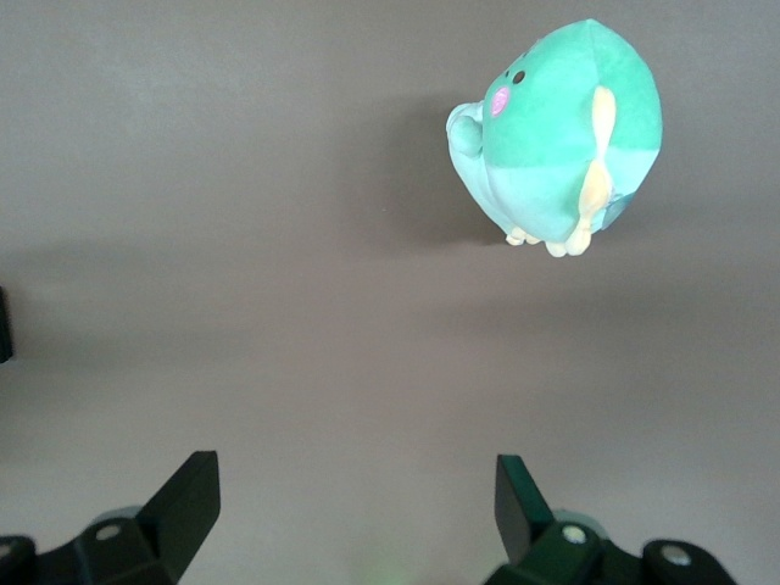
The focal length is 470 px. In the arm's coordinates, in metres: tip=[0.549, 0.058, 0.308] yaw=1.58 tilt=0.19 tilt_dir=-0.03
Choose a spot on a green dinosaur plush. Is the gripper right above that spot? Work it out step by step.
Green dinosaur plush: pixel (553, 152)
Going straight down, the gripper lands at: (380, 261)
Error right in the picture ≈ 0.102 m
Error up in the picture ≈ 0.102 m
Picture right, in the arm's axes = (cos(yaw), sin(yaw)) = (cos(1.58), sin(1.58)) = (-0.009, 1.000)
Picture up, in the arm's axes = (-sin(yaw), cos(yaw)) = (-1.000, -0.009)
Move = error right × picture right + error up × picture up = 0.102 × (-0.009, 1.000) + 0.102 × (-1.000, -0.009) = (-0.103, 0.101) m
Goal = tip + move = (0.549, 0.058) + (-0.103, 0.101) = (0.446, 0.159) m
Length of the move = √((-0.103)² + 0.101²) = 0.144 m
Lined up (within 0.02 m)? 0.144 ≥ 0.02, so no
